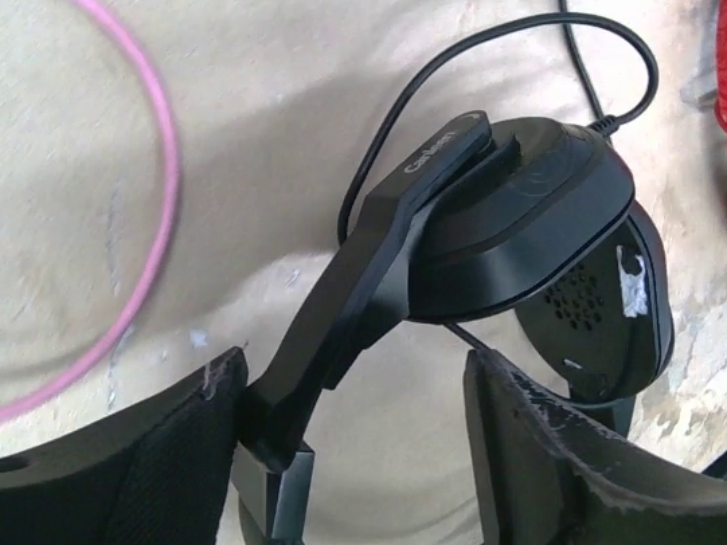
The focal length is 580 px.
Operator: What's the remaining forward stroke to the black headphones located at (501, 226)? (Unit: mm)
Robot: Roughly 29 mm ahead of the tips.
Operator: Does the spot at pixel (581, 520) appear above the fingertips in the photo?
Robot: No.
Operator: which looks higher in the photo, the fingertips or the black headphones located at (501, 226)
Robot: In the photo, the black headphones located at (501, 226) appears higher than the fingertips.
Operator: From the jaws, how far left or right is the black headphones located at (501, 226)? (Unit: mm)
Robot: Should be 35 mm to the right.
